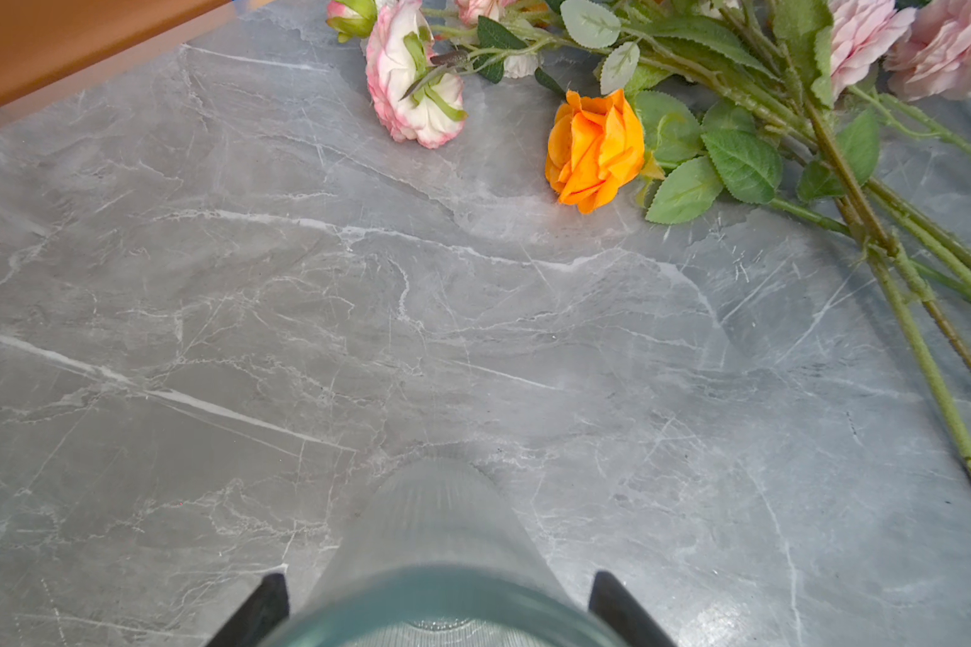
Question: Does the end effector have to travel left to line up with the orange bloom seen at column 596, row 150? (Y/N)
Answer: N

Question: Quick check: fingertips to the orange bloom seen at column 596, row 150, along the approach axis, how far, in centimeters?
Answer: ~21.2 centimeters

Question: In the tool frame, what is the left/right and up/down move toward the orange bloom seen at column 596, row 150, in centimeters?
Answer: right 9.6 centimeters; up 7.7 centimeters

